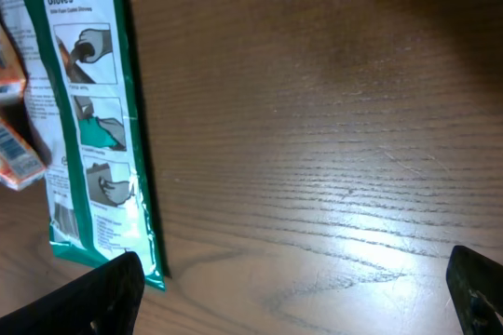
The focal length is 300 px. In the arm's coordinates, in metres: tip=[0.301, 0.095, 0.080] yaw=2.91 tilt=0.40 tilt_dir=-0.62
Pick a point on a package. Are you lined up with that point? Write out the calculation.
Package: pixel (79, 92)
Going straight down, the gripper lands at: (347, 184)
Offset right in the image ≈ -0.195 m
Offset up in the image ≈ 0.051 m
Image right, in the arm's axes = (cos(yaw), sin(yaw)) = (cos(2.91), sin(2.91)) = (-0.973, 0.230)
Image up, in the arm's axes = (-sin(yaw), cos(yaw)) = (-0.230, -0.973)
Move = offset right * image right + offset up * image up = -0.195 * (-0.973, 0.230) + 0.051 * (-0.230, -0.973) = (0.178, -0.094) m
Goal = tip + move = (0.301, 0.095) + (0.178, -0.094) = (0.479, 0.001) m
Distance to move = sqrt(0.178^2 + (-0.094)^2) = 0.201 m
Lined up (within 0.02 m)? 0.201 >= 0.02, so no
